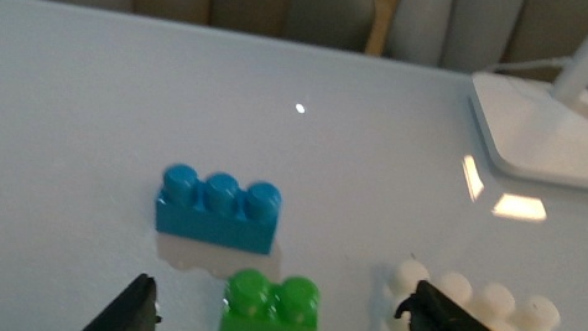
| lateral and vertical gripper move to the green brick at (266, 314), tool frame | right 0.011 m and down 0.159 m |
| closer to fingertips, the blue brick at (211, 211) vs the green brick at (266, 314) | the green brick |
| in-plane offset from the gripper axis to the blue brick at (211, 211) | left 0.027 m and down 0.131 m |
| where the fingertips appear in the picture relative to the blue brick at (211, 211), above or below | below |
